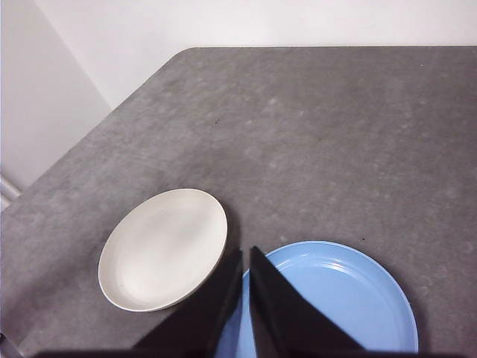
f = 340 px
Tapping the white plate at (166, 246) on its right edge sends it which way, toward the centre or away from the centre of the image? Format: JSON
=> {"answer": "away from the centre"}
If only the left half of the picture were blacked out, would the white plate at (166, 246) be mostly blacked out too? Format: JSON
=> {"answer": "yes"}
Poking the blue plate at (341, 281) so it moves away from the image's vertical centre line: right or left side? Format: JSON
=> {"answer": "left"}
